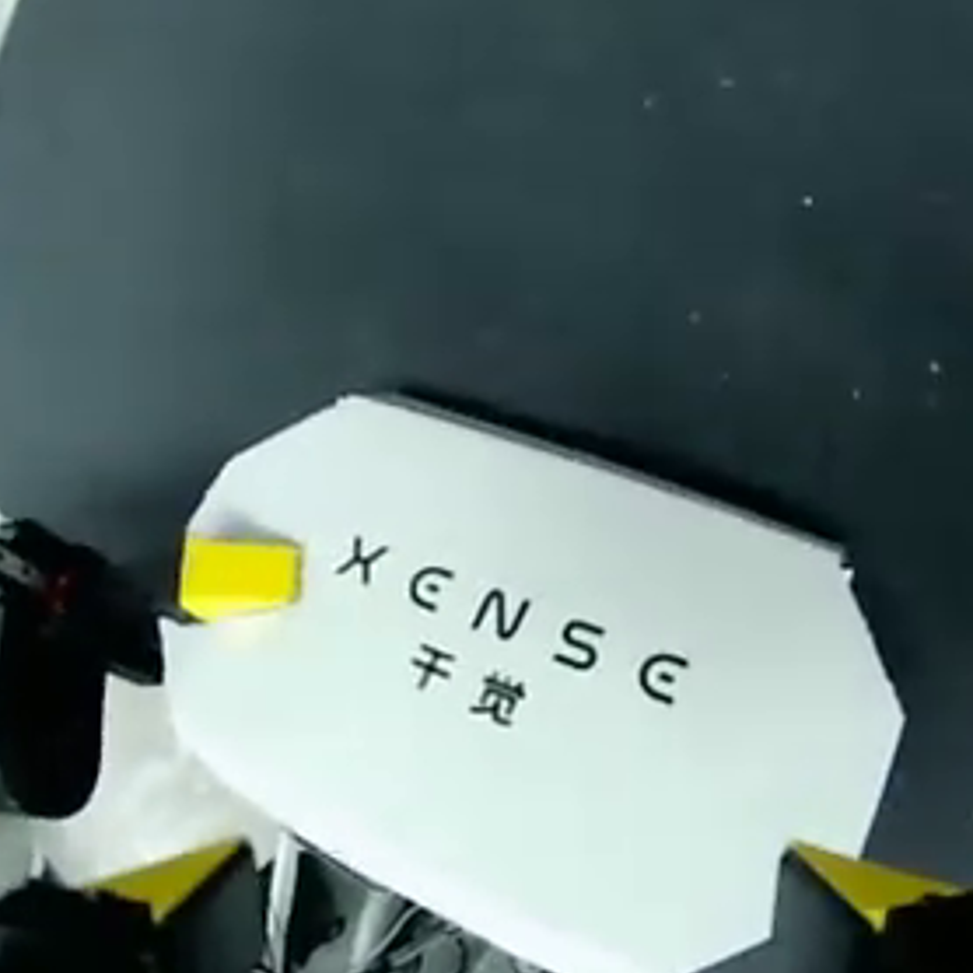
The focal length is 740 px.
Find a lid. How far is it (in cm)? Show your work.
Position in the image: (554, 691)
Edge pixels: (439, 914), (609, 466)
Apparent size = √((609 - 439)² + (914 - 466)²) = 479 px
True size ≈ 16.1 cm
Distance = focal length · true size / apparent size = 740 · 16.1 / 479 = 24.9 cm
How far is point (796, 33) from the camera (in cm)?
20.7
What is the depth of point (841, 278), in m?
0.229
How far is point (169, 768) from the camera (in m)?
1.783
